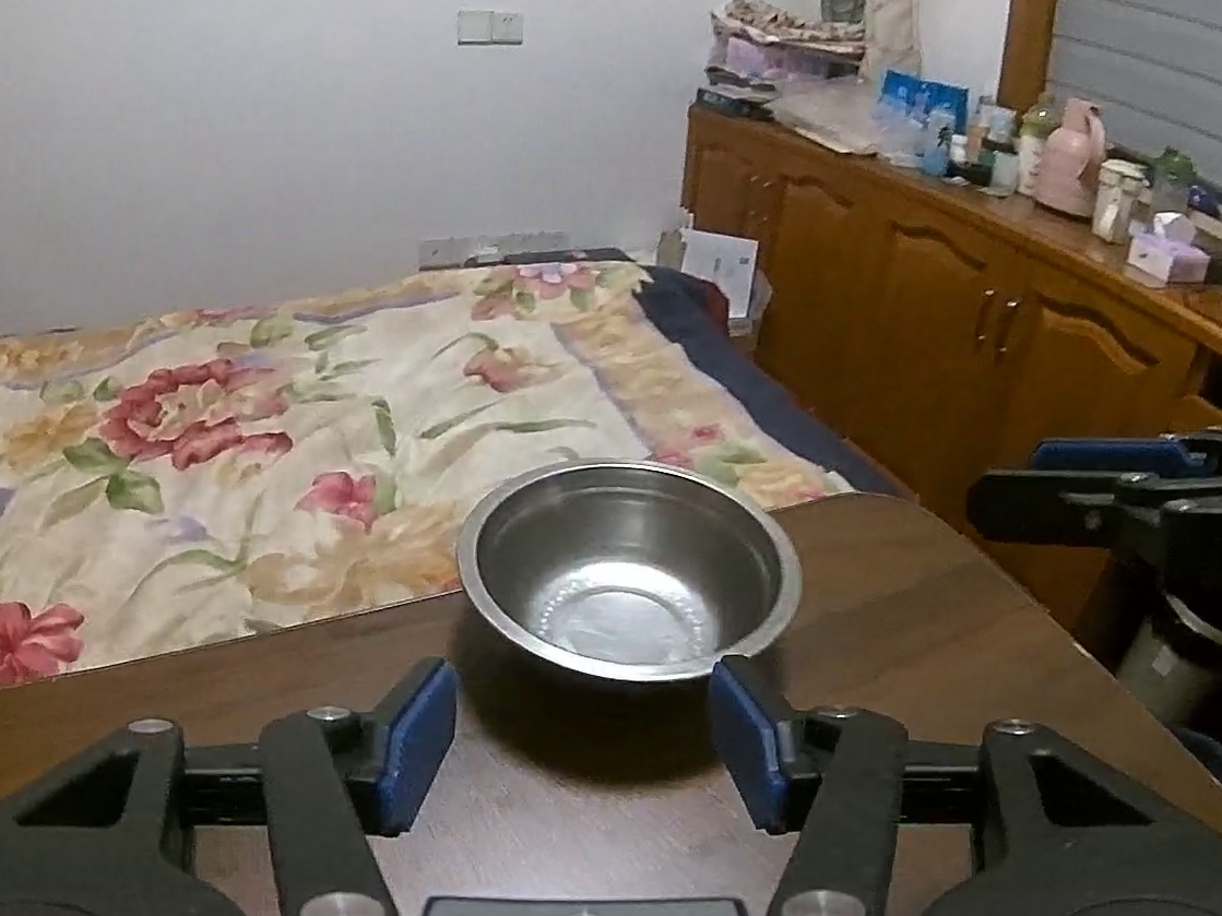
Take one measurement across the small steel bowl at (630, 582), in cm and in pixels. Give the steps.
Real span ~ 13.0 cm
Edges: (458, 564), (800, 582)
Span in the image = sqrt((800 - 458)**2 + (582 - 564)**2) = 342 px
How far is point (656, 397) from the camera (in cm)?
109.6
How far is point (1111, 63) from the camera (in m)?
1.345
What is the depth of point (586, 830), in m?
0.254
